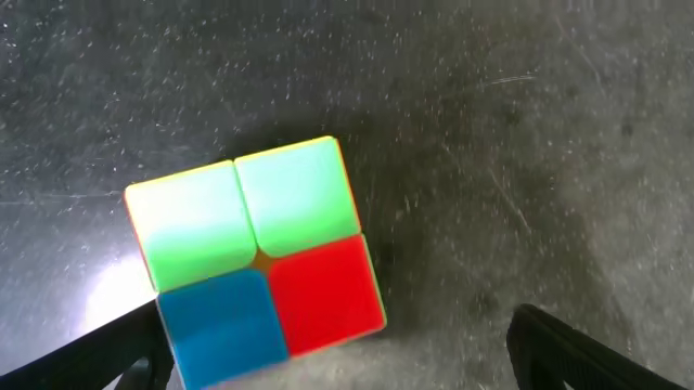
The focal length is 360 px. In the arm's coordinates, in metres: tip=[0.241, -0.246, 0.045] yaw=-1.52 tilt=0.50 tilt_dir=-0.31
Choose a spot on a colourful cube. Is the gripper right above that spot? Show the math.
Colourful cube: at (255, 260)
Where the gripper would land: (346, 307)
Error right in the image: about -0.024 m
Error up in the image: about 0.015 m
Image right, in the arm's axes = (cos(yaw), sin(yaw)) = (cos(-1.52), sin(-1.52)) = (0.051, -0.999)
Image up, in the arm's axes = (-sin(yaw), cos(yaw)) = (0.999, 0.051)
Move = error right * image right + error up * image up = -0.024 * (0.051, -0.999) + 0.015 * (0.999, 0.051) = (0.014, 0.025) m
Goal = tip + move = (0.241, -0.246) + (0.014, 0.025) = (0.255, -0.221) m
Distance to move = sqrt(0.014^2 + 0.025^2) = 0.029 m
Lined up (within 0.02 m)? 0.029 >= 0.02, so no
